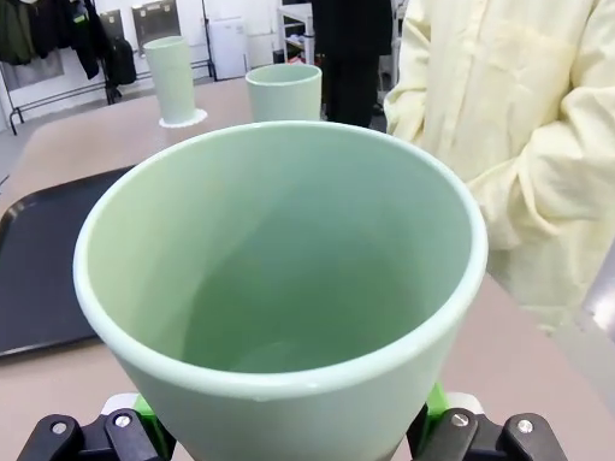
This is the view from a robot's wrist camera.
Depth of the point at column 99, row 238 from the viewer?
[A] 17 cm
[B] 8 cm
B
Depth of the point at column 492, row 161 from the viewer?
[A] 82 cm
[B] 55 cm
B
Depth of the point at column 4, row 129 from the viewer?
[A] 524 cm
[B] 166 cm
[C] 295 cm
C
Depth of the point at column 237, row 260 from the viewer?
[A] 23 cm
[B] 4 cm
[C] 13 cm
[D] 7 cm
C
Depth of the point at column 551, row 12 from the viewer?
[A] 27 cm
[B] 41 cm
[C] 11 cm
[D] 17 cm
B
